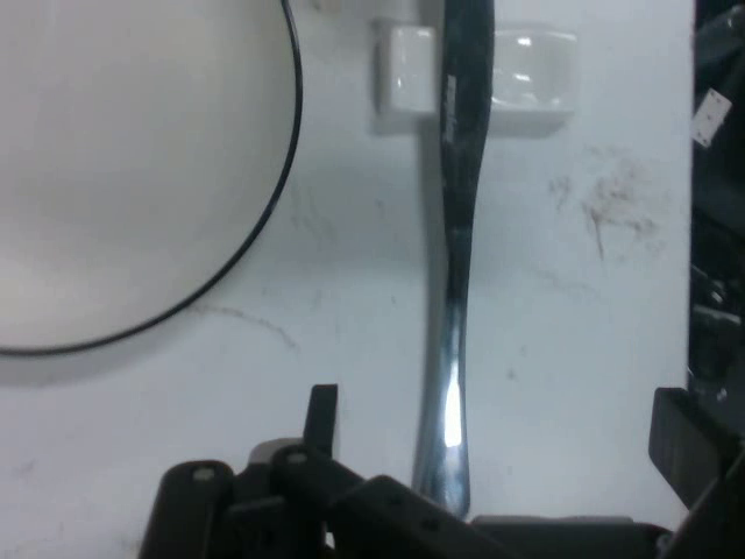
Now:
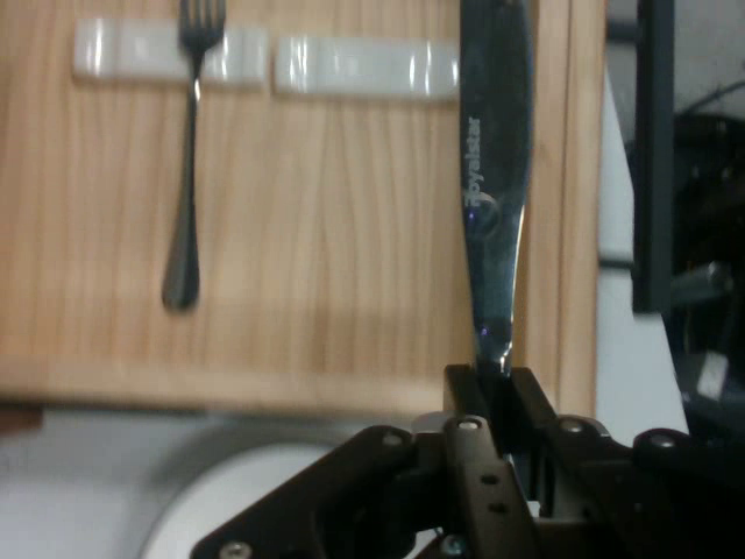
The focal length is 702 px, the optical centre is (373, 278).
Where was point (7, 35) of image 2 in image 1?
out of view
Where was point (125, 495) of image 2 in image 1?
out of view
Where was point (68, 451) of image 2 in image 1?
out of view
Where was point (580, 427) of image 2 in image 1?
on the gripper
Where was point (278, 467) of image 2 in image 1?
out of view
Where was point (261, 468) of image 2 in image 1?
out of view
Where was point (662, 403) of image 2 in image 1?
out of view
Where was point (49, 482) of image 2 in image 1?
out of view
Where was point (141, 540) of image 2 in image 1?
out of view
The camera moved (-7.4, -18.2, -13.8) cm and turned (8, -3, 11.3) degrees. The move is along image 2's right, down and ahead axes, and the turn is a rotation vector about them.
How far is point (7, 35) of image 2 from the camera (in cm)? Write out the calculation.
Same point in image 1: out of view, so can't triangulate
Depth by eye: about 39.8 cm
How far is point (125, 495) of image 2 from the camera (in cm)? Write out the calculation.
Same point in image 1: out of view, so can't triangulate
Depth by eye: about 39.9 cm
